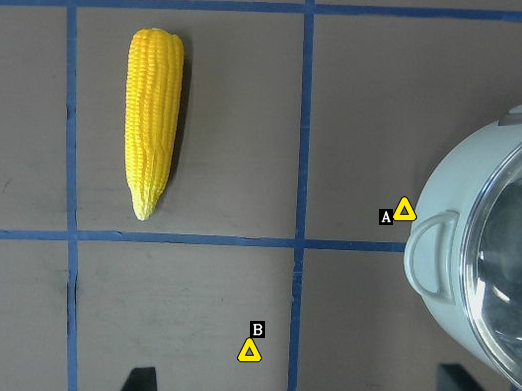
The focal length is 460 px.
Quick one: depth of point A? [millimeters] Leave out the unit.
472
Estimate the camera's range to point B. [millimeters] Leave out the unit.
484
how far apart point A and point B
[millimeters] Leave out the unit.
220
